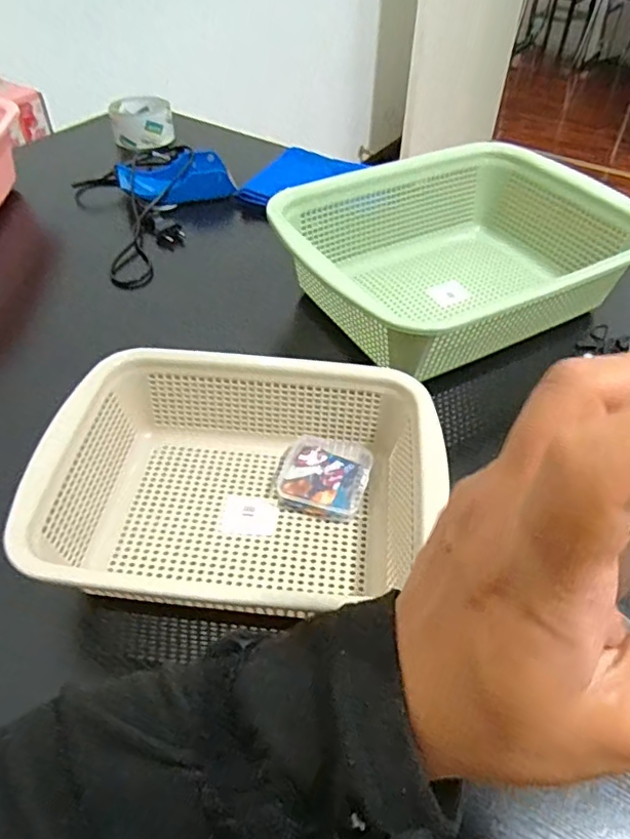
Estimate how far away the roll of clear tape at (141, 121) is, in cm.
89.0
